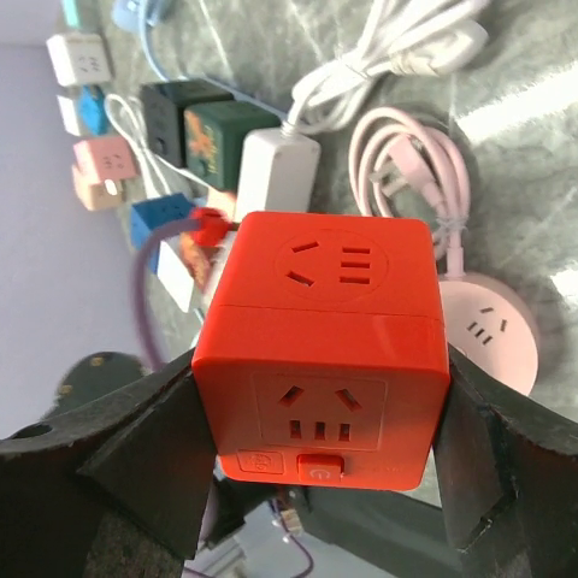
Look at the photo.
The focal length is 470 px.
Q1. If the cube located at <163, 99> is going to bump into the orange socket block located at <322, 360> by moving sideways, it has to move which way in the picture, left or right?
A) right
B) left
A1. A

Q2. If the only one of the cube located at <163, 99> and the orange socket block located at <322, 360> left unmoved is the one nearest the lens, is the orange socket block located at <322, 360> left unmoved?
A) no
B) yes
A2. B

Q3. If the cube located at <163, 99> were pulled directly toward the orange socket block located at <322, 360>, would it move to the left or right in the image?
A) left
B) right
A3. B

